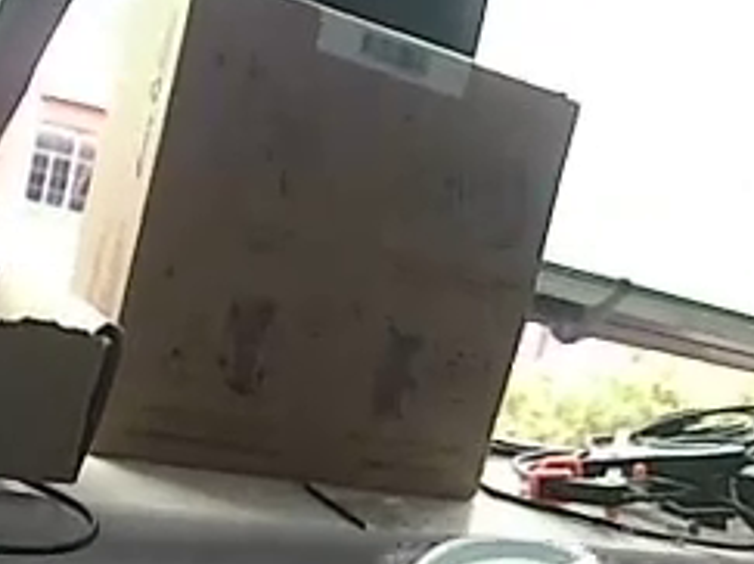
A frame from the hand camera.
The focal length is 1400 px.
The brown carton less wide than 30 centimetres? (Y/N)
Y
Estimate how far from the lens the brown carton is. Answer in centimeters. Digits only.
58
